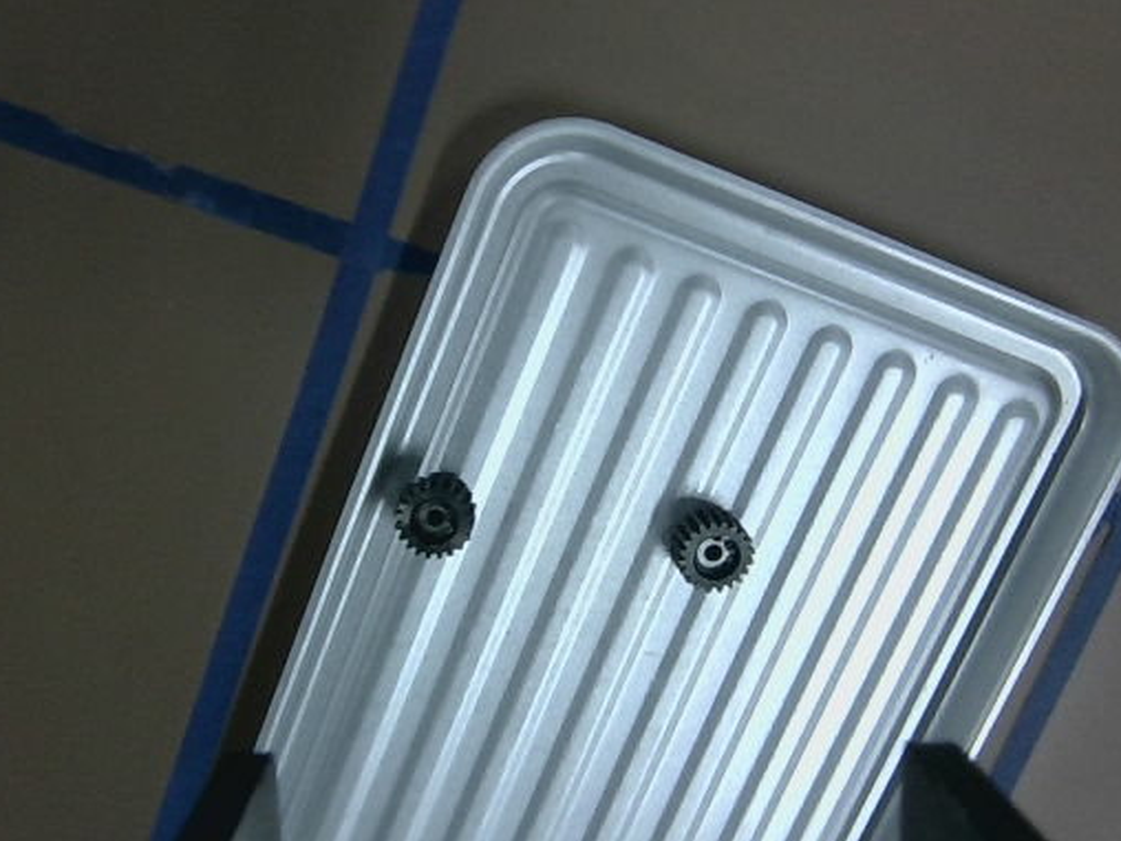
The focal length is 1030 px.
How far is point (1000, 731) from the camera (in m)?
0.288
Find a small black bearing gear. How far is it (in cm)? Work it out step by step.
Location: (431, 511)
Edge pixels: (434, 473), (434, 555)
Size in the image = 555 − 473 = 82 px
Real size ≈ 2.0 cm
Distance = focal length × real size / size in the image = 1030 × 2.0 / 82 = 25.1 cm
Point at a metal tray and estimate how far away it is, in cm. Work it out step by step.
Location: (526, 731)
Edge pixels: (354, 490), (984, 740)
Size in the image = √((984 − 354)² + (740 − 490)²) = 678 px
Real size ≈ 18.6 cm
Distance = focal length × real size / size in the image = 1030 × 18.6 / 678 = 28.3 cm
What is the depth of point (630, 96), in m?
0.243
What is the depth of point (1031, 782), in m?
0.293
